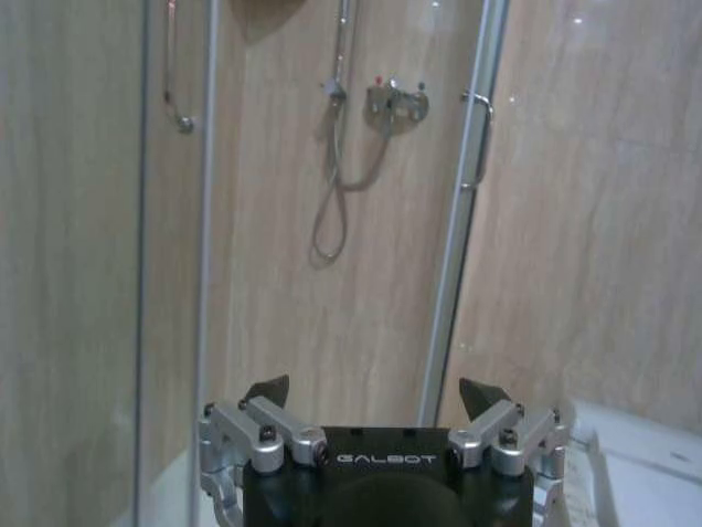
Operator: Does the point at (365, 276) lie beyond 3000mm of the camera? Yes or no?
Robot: No
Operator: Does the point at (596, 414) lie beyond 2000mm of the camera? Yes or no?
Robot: No
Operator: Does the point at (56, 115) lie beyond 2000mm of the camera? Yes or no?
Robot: No
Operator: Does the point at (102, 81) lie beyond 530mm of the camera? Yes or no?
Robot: Yes
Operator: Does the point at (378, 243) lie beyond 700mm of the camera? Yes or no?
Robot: Yes
